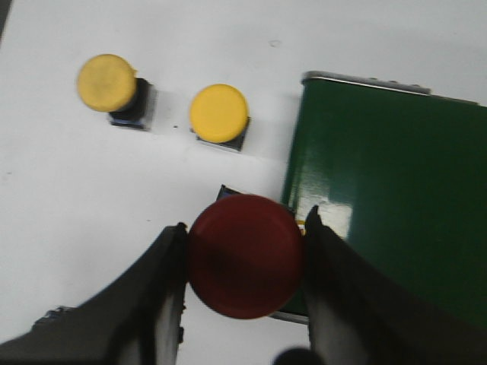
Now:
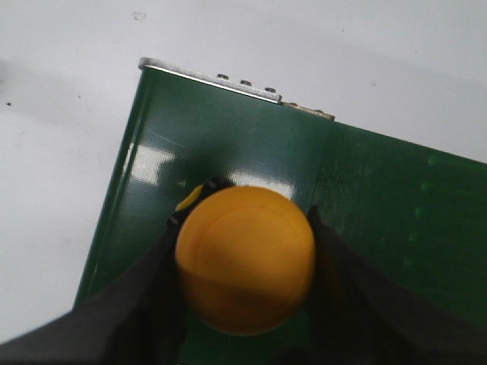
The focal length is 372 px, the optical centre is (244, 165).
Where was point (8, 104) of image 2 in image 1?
[175, 127]
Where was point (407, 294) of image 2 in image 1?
on the gripper
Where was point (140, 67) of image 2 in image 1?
[304, 80]
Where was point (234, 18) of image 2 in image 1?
[356, 35]
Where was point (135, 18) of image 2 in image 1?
[272, 45]
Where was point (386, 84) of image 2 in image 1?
out of view
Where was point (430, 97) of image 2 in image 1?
out of view
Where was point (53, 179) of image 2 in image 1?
[215, 186]
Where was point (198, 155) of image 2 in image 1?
[363, 148]
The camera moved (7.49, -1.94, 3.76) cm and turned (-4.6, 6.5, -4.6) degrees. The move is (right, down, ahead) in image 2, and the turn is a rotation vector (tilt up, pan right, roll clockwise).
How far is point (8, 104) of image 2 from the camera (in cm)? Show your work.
Same point in image 1: (175, 127)
Lens distortion: small
With the camera's turn undone = (175, 127) rotated by (4.6, -6.5, 4.6) degrees = (134, 88)
Disparity in x = 134 - 8 = 126 px
Pixels from centre = 134 - 244 = -110 px
Depth = (focal length * move right - pixels from centre * move ahead) / disparity = (372 * 7.49 - (-110) * 3.76) / 126 = (2786.28 - (-413.6)) / 126 = 3199.88 / 126 = 25.4 cm
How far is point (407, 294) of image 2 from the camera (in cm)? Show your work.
Same point in image 1: it moves with the camera, so can't triangulate
Depth by eye ≈ 7.7 cm
